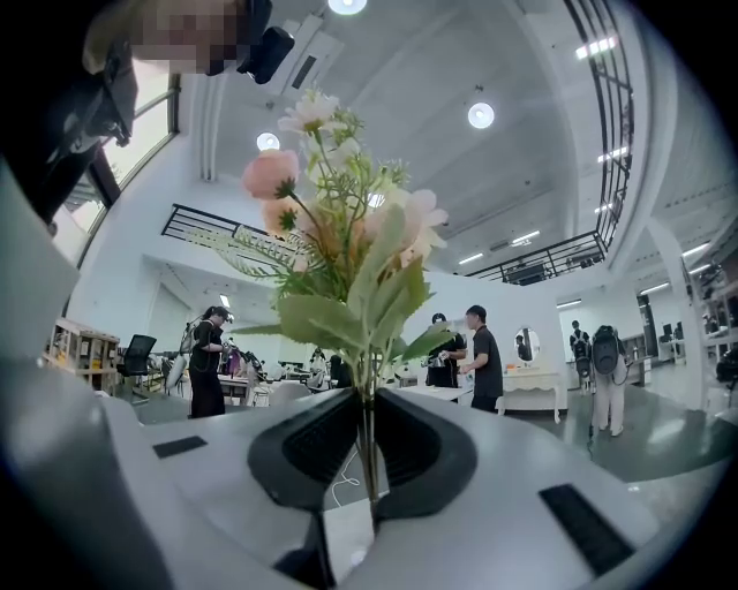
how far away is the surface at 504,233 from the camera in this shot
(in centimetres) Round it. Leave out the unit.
521
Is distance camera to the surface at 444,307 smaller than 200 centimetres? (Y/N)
N.
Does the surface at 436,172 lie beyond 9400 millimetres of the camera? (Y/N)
N.
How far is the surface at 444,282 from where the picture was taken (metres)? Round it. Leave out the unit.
3.73
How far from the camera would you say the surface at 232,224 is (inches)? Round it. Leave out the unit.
118
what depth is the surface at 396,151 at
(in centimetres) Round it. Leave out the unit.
345
